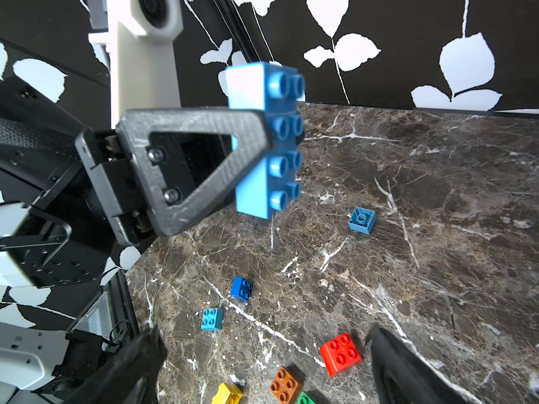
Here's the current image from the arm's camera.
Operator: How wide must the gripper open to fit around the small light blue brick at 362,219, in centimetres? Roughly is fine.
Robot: 4 centimetres
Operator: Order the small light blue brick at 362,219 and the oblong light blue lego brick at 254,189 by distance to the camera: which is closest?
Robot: The oblong light blue lego brick
